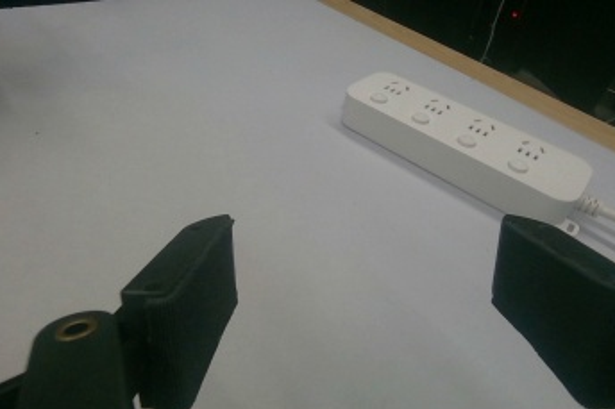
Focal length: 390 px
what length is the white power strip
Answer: Around 19.0 centimeters.
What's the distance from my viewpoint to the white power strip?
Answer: Around 27.7 centimeters.
